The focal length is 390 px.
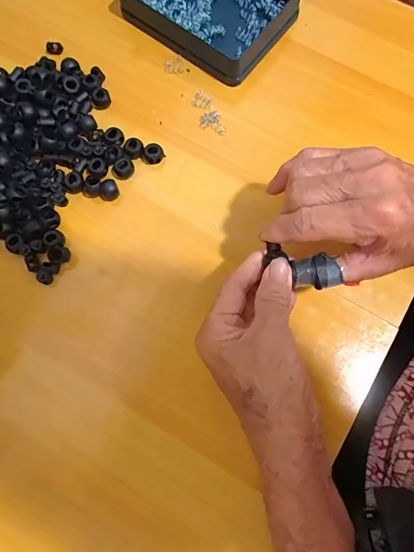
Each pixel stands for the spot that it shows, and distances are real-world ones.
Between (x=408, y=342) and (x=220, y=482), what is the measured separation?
268mm

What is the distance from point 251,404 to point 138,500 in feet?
0.436

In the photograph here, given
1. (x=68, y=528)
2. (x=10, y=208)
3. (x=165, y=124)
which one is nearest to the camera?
(x=68, y=528)

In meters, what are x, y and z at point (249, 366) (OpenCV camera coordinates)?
(0.026, 0.054, 0.232)

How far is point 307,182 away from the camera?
9.32 inches

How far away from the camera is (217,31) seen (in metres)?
0.372

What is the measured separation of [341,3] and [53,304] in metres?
0.402

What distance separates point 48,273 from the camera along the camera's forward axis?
32.7 cm

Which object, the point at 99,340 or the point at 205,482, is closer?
the point at 205,482

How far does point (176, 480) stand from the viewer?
292 mm

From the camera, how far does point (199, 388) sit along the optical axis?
305 millimetres

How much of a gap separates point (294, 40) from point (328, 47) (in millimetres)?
34

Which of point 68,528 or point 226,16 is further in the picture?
point 226,16

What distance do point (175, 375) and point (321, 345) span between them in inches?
4.77

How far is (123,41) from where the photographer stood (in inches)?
15.10

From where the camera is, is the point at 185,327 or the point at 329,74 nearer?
the point at 185,327

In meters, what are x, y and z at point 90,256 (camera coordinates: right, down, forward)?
(-0.101, -0.017, 0.338)

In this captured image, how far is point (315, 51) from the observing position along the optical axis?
37.1cm

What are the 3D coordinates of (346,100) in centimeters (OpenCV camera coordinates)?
(13.1, -16.4, 35.9)

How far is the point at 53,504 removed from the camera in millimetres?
292

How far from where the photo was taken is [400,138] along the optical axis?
35.1 centimetres

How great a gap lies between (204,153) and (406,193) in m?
0.190

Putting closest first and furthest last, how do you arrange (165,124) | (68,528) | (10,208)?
(68,528) < (10,208) < (165,124)
